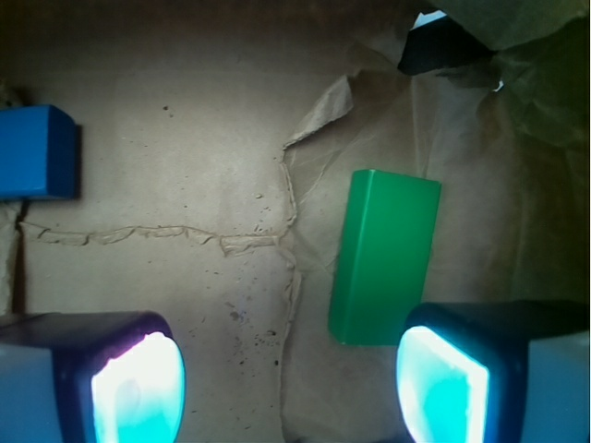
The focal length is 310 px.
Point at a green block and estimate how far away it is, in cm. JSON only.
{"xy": [391, 217], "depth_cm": 10.5}
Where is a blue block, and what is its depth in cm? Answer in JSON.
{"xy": [38, 134], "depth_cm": 9.4}
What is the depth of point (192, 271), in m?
0.115
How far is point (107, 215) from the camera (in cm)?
11.1
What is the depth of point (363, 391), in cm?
12.0
